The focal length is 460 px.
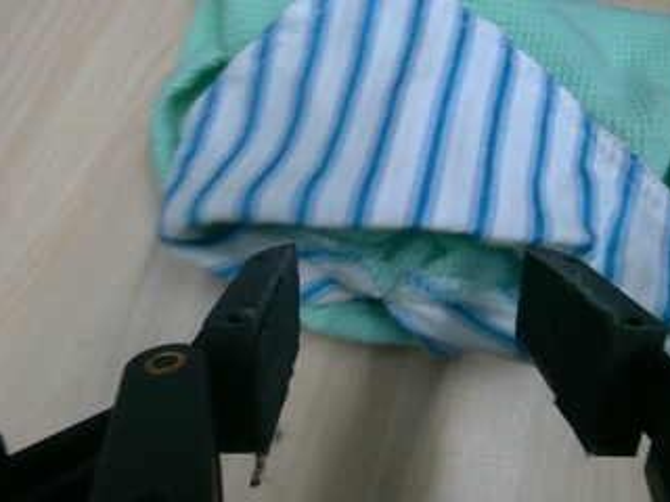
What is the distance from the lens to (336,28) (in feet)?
0.41

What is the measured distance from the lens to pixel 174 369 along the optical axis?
6.7 cm

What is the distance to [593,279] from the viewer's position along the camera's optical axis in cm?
7.7

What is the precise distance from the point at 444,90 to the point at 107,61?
120 mm

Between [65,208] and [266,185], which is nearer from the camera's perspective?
[266,185]

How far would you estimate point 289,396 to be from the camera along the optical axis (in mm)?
134

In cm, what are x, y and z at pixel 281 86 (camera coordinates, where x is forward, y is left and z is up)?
(12.8, 1.5, 4.6)

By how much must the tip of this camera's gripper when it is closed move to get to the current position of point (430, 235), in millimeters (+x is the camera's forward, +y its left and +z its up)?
(8, -7, 12)

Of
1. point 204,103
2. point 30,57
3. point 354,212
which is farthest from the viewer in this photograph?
point 30,57

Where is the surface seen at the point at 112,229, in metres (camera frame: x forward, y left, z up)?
(0.148, 0.070, 0.007)

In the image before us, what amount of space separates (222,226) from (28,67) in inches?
3.94

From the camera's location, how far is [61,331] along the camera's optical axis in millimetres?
140

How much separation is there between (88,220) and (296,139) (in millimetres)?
74

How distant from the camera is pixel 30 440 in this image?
13.3 cm

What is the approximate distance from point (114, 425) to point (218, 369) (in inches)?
0.67

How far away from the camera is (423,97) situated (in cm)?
11.8

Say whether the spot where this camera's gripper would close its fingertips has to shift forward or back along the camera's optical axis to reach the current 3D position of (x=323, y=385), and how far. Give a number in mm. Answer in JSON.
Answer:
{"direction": "forward", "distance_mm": 22}

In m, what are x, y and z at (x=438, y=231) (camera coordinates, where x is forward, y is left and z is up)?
(0.110, -0.025, 0.005)

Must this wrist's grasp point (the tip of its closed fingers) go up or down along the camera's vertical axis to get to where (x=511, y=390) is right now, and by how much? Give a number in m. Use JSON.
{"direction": "down", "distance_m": 0.034}

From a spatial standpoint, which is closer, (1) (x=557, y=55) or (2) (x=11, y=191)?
(1) (x=557, y=55)

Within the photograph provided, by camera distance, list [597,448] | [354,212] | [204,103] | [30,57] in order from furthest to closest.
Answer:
[30,57]
[204,103]
[354,212]
[597,448]

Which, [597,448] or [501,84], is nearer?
[597,448]

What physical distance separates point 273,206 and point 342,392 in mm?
58

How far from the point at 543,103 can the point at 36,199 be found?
155mm

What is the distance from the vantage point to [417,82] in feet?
0.39

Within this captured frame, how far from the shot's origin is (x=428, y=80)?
119mm

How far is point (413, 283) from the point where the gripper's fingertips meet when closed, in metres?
0.01
